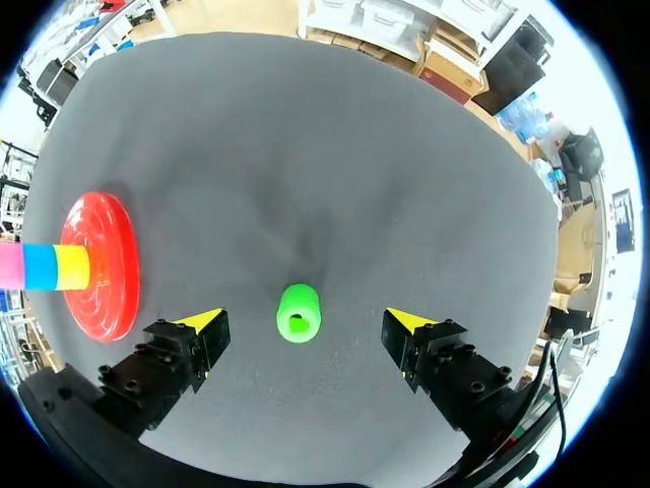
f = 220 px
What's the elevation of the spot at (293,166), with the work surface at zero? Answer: The spot at (293,166) is 0.0 inches above the work surface.
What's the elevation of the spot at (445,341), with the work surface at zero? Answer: Relative to the work surface, the height of the spot at (445,341) is 4.1 inches.
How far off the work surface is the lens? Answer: The lens's height over the work surface is 6.5 inches.
